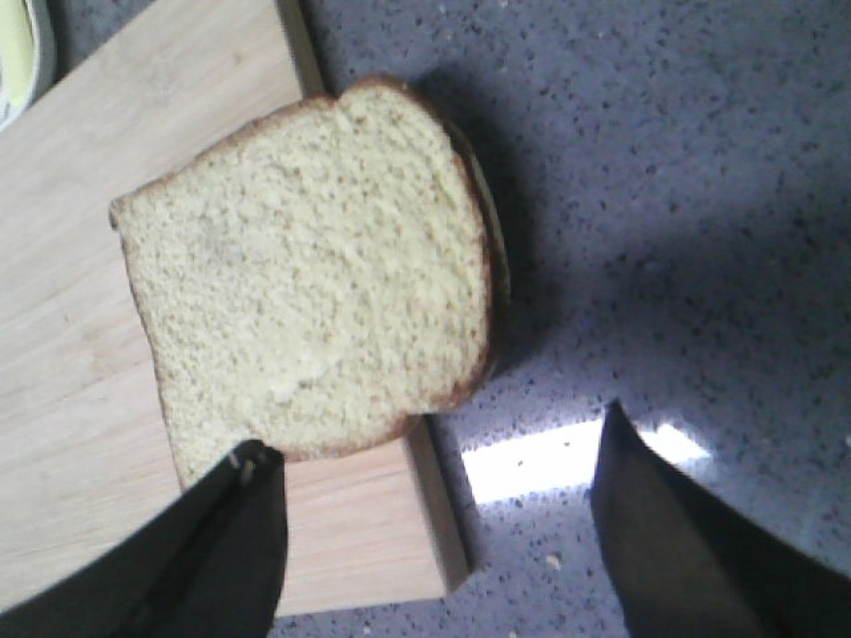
Lining up the fingers on the bread means moving them 3.7 cm left and 1.0 cm up.
Lining up the fingers on the cutting board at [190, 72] means moving them 9.3 cm left and 6.5 cm up.
The cutting board sits 25.4 cm from the camera.
In the gripper's forward direction, the gap from the tips to the bread measures 9.8 cm.
